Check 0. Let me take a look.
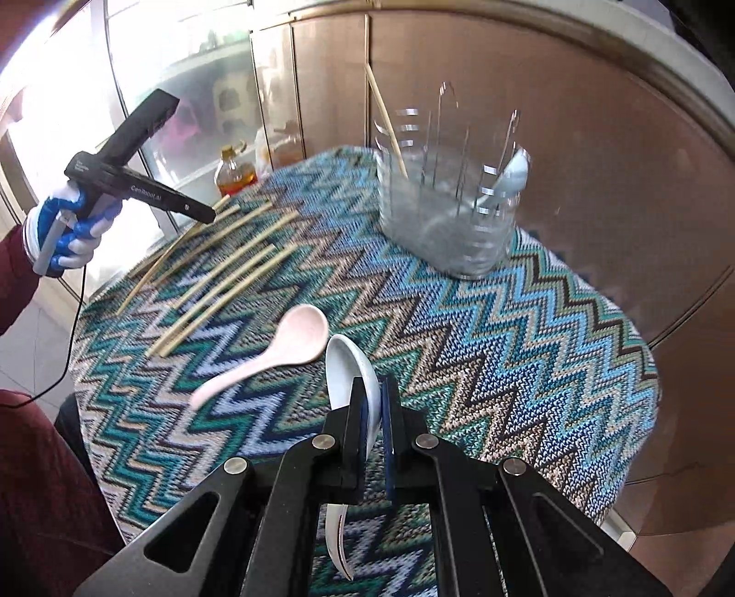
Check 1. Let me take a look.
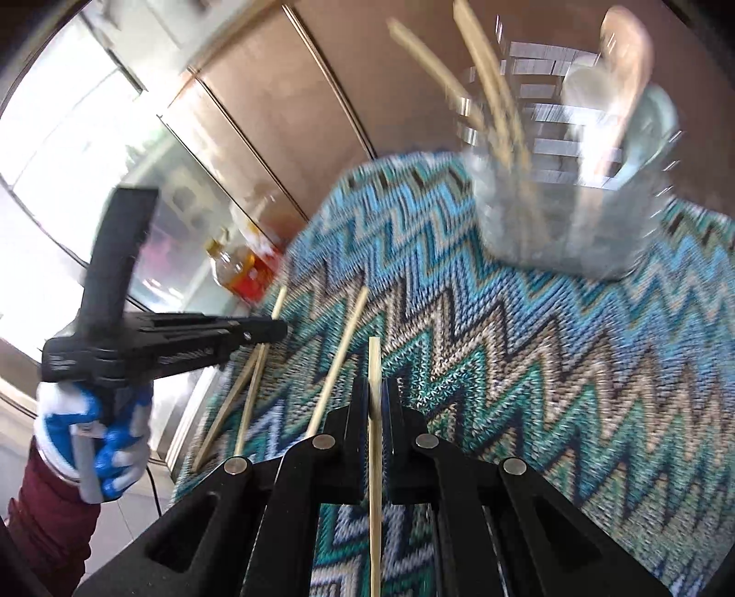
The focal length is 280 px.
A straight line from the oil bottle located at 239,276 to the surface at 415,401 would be 768 mm long.
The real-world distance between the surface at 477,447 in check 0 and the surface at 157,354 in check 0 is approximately 317 mm.
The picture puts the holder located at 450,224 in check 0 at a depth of 233 mm.
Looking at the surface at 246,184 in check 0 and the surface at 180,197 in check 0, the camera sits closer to the surface at 180,197 in check 0.
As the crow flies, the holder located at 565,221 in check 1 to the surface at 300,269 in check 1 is 233 mm.
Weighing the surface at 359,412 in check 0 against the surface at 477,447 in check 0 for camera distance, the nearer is the surface at 359,412 in check 0.
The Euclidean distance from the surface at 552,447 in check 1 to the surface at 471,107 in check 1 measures 197 mm.
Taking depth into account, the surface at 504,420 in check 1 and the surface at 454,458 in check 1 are 101 mm apart.
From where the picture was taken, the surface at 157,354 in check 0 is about 231 mm away.
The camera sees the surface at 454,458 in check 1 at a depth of 69 mm.
